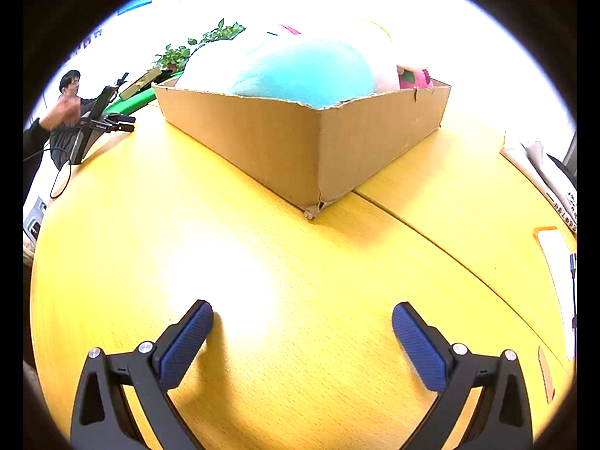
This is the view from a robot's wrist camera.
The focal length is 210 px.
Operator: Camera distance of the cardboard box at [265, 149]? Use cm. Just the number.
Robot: 14.5
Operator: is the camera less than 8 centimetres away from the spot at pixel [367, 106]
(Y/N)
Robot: N.
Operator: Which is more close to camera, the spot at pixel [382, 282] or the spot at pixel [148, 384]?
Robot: spot at pixel [148, 384]
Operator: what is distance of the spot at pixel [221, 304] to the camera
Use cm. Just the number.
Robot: 12.4
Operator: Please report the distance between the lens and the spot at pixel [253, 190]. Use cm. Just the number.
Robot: 18.4
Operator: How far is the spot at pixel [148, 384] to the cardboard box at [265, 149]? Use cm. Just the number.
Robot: 15.4
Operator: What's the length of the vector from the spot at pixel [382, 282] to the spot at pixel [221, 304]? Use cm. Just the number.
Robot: 10.5
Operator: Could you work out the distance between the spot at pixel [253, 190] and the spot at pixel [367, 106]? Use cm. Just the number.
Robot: 11.8
